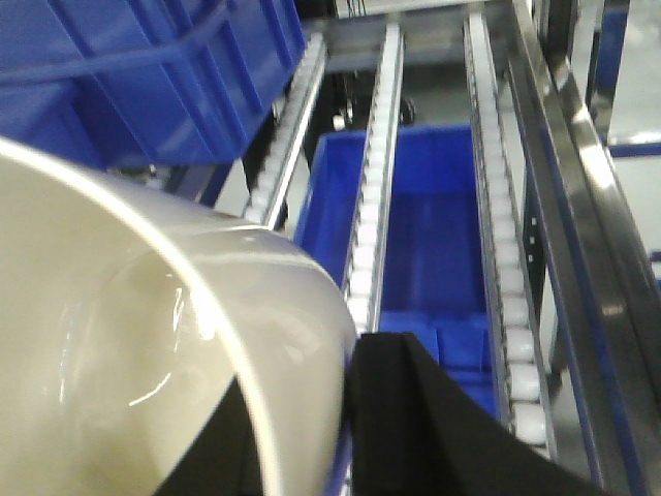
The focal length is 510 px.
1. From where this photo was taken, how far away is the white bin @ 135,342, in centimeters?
17.4 cm.
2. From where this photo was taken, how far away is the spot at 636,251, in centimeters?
46.9 cm.
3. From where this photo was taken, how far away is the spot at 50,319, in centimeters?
16.9 cm.
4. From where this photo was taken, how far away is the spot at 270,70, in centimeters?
77.0 cm.
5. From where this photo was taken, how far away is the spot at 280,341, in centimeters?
8.4 cm.
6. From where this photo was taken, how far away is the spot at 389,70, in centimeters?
87.4 cm.
